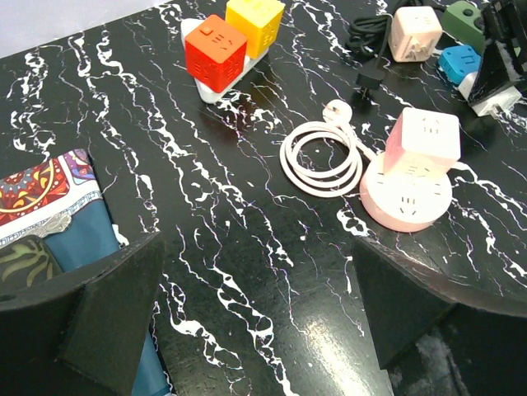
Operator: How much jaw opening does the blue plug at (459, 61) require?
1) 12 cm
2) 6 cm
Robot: 2) 6 cm
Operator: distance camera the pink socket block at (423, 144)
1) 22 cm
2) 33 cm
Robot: 2) 33 cm
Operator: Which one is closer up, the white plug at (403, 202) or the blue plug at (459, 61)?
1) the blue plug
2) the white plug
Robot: 2) the white plug
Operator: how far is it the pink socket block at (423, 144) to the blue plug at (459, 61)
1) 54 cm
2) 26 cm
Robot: 2) 26 cm
